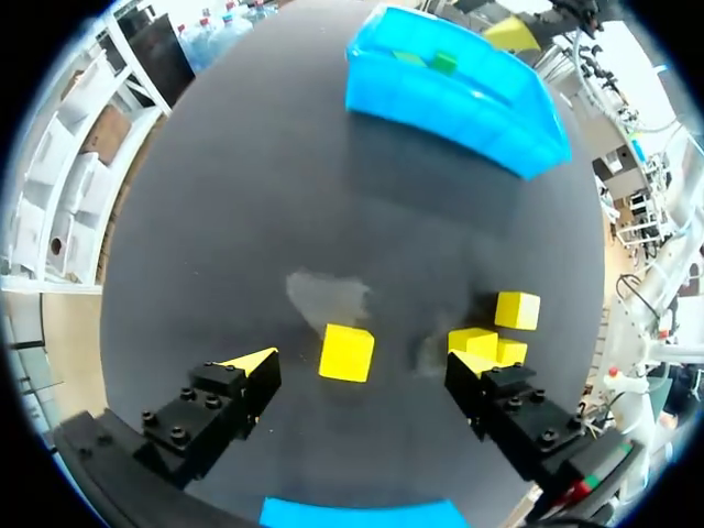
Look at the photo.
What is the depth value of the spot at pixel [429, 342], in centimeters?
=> Roughly 17.4 centimeters.
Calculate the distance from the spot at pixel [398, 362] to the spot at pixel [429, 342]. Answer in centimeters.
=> roughly 2.9 centimeters
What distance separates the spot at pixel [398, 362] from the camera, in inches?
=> Maybe 6.7 inches.
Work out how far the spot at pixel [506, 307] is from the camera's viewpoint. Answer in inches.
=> Approximately 6.8 inches.
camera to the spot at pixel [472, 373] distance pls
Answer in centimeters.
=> It's about 7.9 centimeters away.
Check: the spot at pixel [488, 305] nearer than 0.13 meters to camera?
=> no
